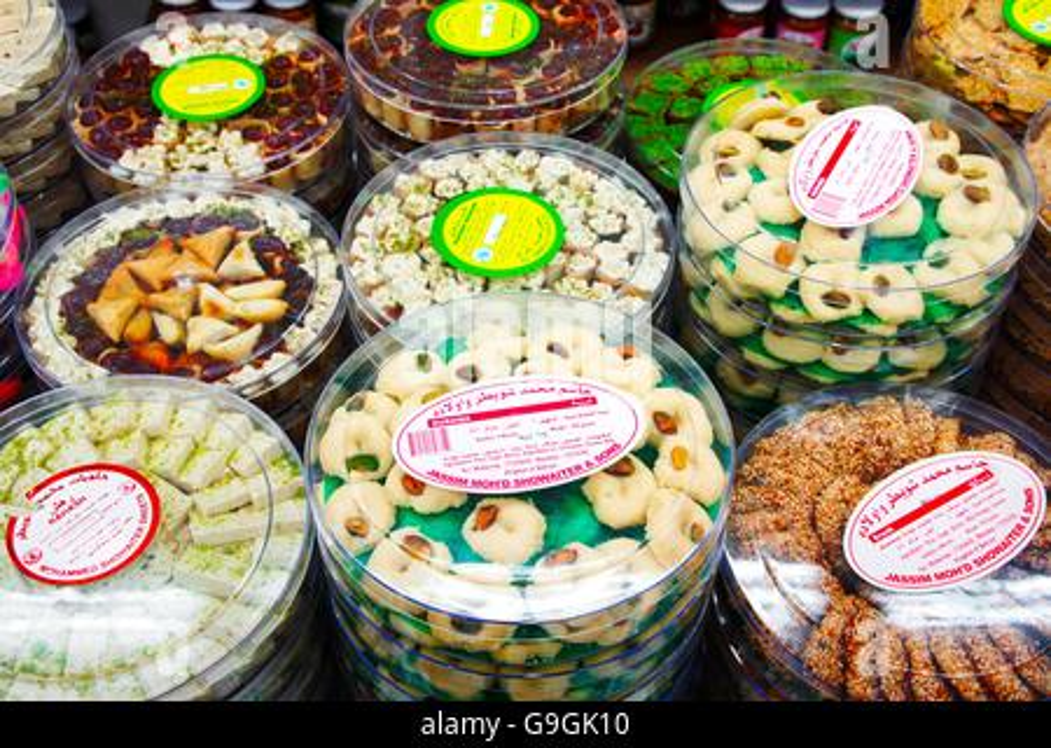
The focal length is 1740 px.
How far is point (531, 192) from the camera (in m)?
1.288
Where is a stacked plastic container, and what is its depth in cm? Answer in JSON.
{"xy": [503, 534], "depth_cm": 102.2}
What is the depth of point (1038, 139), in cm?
128.6
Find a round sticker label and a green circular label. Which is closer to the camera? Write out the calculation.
Round sticker label: pixel (519, 435), depth ≈ 105.1 cm
Green circular label: pixel (498, 232), depth ≈ 124.8 cm
Compare the depths: 105.1 < 124.8
Closer to the camera: round sticker label
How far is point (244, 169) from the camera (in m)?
1.315
